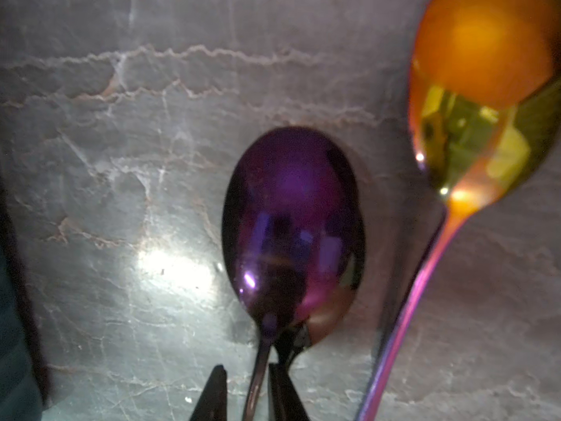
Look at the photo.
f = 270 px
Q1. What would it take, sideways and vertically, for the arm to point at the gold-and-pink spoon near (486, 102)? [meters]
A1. 0.057 m right / 0.085 m up

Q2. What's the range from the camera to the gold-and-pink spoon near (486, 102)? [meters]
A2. 0.064 m

